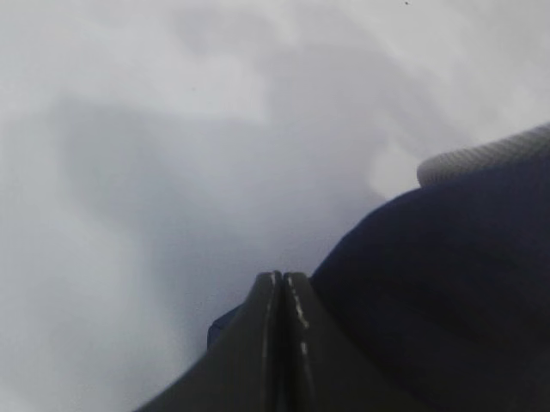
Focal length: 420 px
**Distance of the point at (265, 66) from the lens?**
353 millimetres

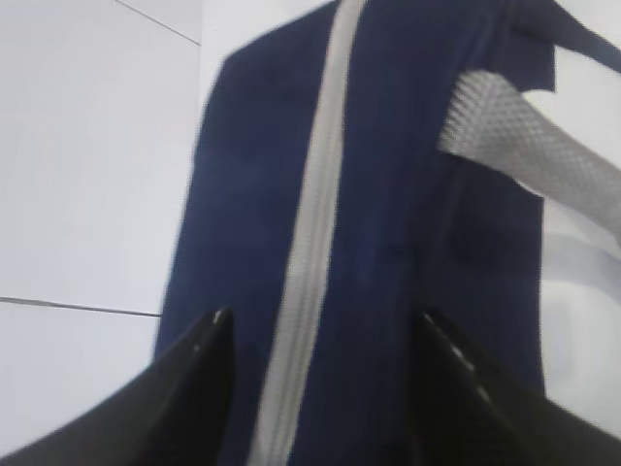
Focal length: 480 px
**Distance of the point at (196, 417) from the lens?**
90 millimetres

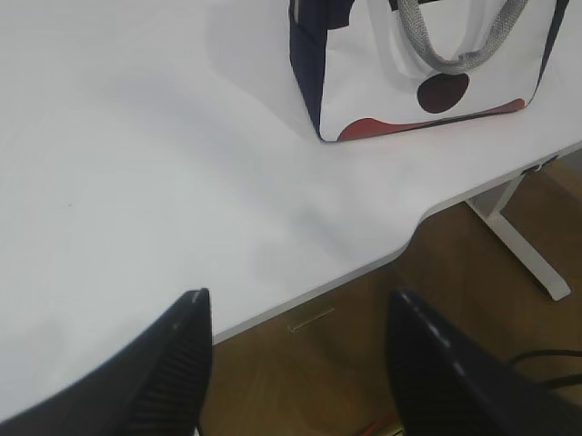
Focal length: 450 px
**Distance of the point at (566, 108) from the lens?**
504 millimetres

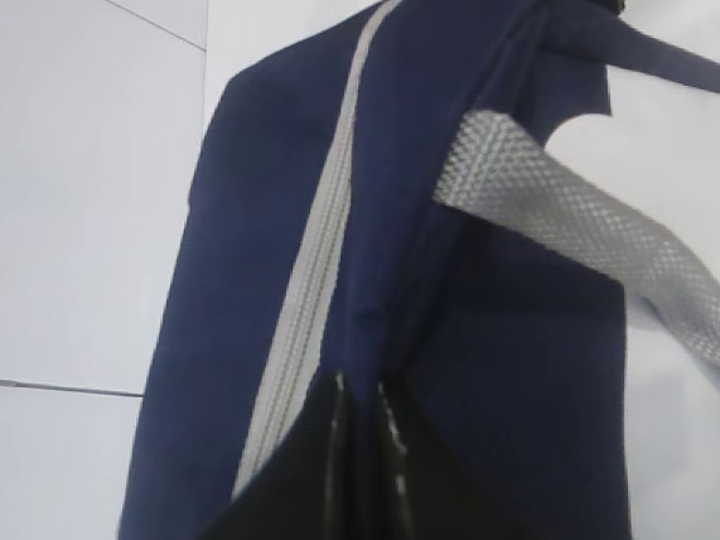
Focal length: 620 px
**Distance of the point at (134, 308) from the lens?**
549 millimetres

